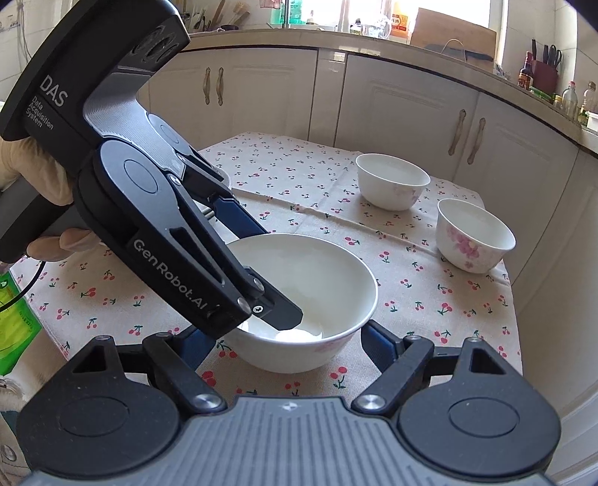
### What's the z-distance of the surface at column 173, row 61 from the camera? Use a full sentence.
From the lens, the surface at column 173, row 61 is about 80.9 cm away.

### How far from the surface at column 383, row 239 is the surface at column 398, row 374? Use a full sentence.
A straight line from the surface at column 398, row 374 to the surface at column 383, row 239 would be 26.0 cm long.

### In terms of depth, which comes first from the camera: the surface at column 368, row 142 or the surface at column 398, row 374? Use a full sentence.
Measured from the camera, the closer of the surface at column 368, row 142 and the surface at column 398, row 374 is the surface at column 398, row 374.

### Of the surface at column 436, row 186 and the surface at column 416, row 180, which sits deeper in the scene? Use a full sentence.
Between the surface at column 416, row 180 and the surface at column 436, row 186, the one that lies farther from the camera is the surface at column 436, row 186.

